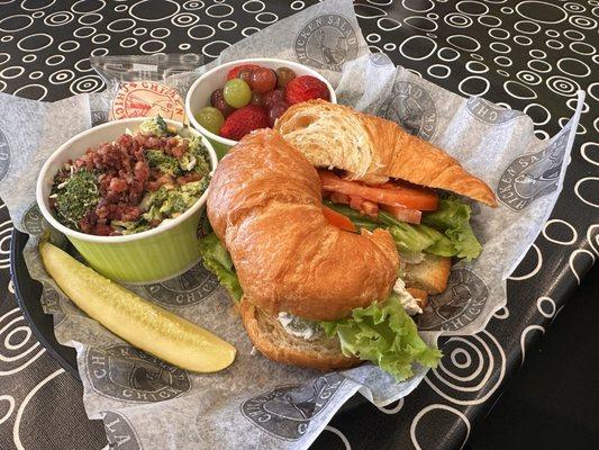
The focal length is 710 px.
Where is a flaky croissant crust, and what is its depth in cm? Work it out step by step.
Position in the image: (374, 150)
Edges: (280, 118), (493, 195)
Size in pixels = sqrt((493 - 280)^2 + (195 - 118)^2) = 226 px
True size: about 12.3 cm
Depth = focal length * true size / size in pixels = 710 * 12.3 / 226 = 38.6 cm
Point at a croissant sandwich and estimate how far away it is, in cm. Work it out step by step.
Position in the image: (337, 236)
Edges: (259, 131), (434, 365)
Size in pixels = sqrt((434 - 259)^2 + (365 - 131)^2) = 292 px
True size: about 14.4 cm
Depth = focal length * true size / size in pixels = 710 * 14.4 / 292 = 35.0 cm
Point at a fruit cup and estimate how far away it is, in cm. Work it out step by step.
Position in the image: (219, 81)
Edges: (185, 111), (305, 65)
Size in pixels = sqrt((305 - 185)^2 + (111 - 65)^2) = 129 px
True size: about 8.1 cm
Depth = focal length * true size / size in pixels = 710 * 8.1 / 129 = 44.6 cm
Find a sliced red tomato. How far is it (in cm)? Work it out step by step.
Position in the image: (382, 192)
Edges: (320, 181), (437, 203)
Size in pixels = sqrt((437 - 320)^2 + (203 - 181)^2) = 119 px
True size: about 6.4 cm
Depth = focal length * true size / size in pixels = 710 * 6.4 / 119 = 38.2 cm
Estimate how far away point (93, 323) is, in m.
0.36
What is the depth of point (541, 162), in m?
0.39
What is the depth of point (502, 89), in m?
0.51
